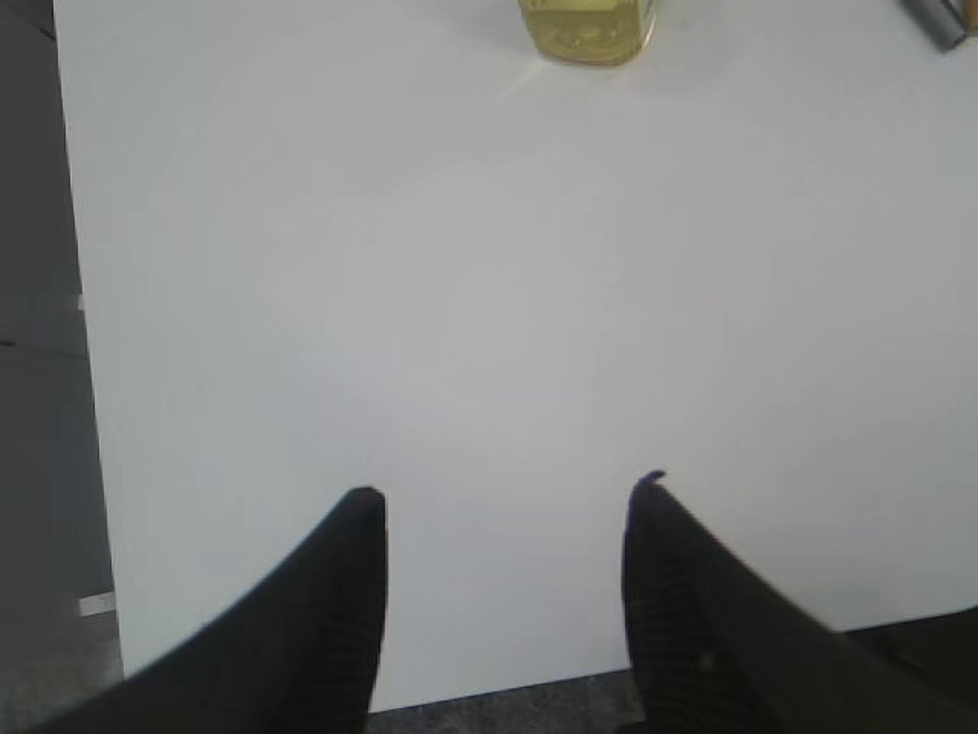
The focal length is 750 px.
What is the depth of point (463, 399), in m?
0.372
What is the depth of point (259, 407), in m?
0.396
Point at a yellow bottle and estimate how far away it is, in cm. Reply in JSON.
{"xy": [586, 31], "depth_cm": 35.9}
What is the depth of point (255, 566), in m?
0.385
